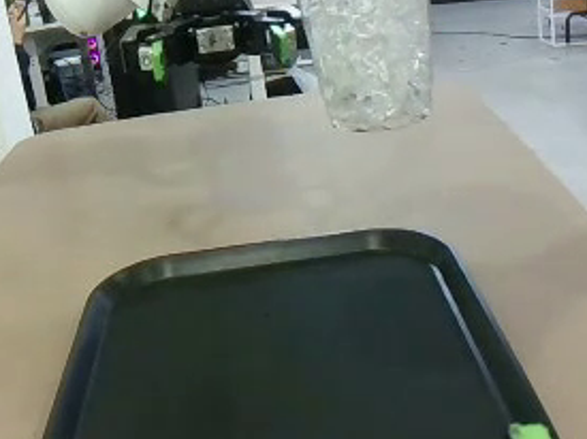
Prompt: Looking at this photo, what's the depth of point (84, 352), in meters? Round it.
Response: 0.49 meters

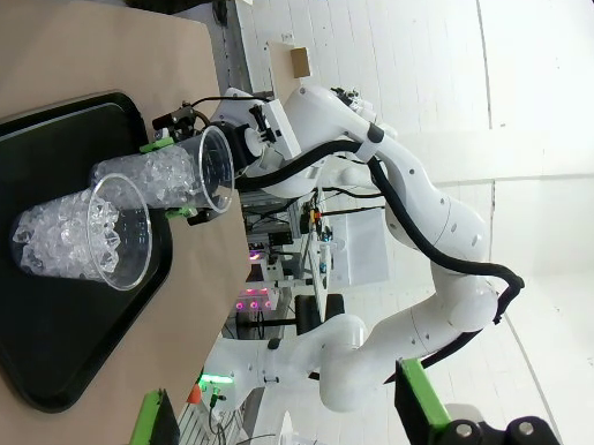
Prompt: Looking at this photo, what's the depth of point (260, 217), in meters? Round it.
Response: 2.67 meters

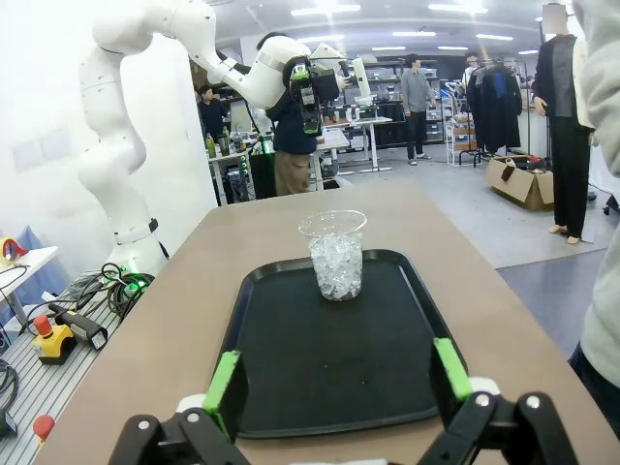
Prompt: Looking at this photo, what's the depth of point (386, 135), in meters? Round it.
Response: 5.68 meters

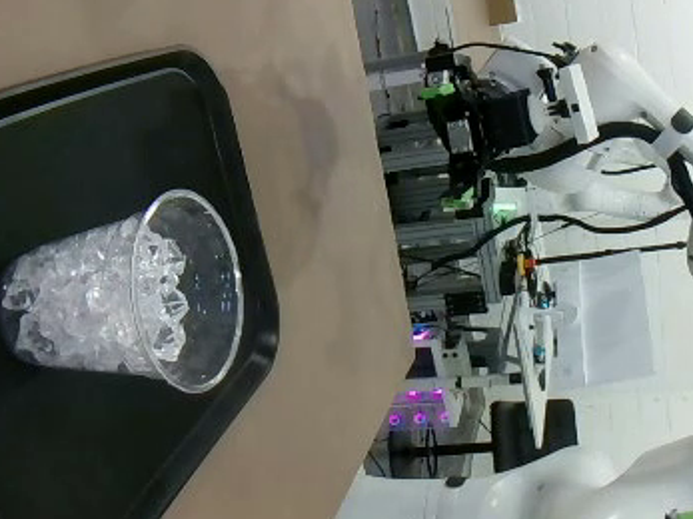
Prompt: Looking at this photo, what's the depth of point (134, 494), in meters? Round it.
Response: 0.44 meters

